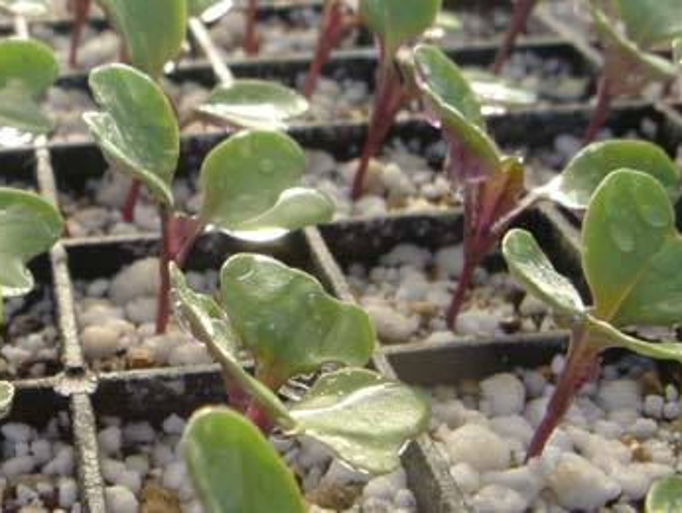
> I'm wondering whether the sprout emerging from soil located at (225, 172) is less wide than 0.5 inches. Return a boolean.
false
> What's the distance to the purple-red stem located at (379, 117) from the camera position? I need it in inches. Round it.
approx. 11 inches
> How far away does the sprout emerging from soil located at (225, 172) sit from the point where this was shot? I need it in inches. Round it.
approx. 9 inches
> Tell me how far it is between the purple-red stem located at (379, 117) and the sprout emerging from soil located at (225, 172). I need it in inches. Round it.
approx. 2 inches
